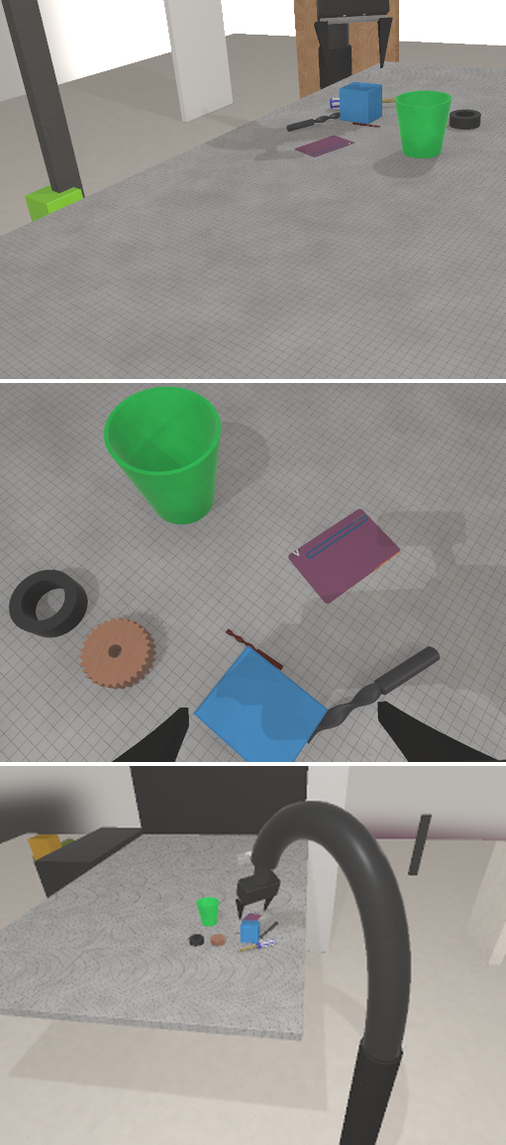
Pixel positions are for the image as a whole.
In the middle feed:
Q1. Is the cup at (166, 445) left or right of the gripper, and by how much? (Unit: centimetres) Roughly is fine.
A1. 9 centimetres left to line up with the cup at (166, 445).

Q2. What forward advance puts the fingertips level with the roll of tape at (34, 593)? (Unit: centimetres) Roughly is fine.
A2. About 10 centimetres, forward only.

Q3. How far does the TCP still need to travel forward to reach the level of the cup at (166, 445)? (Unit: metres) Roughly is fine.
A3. The cup at (166, 445): 0.13 metres.

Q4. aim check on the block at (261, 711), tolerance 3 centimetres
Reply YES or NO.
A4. YES

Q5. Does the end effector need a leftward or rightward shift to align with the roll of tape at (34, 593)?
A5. Confirmed: left.

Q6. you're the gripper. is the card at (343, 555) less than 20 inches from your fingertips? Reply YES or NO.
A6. YES

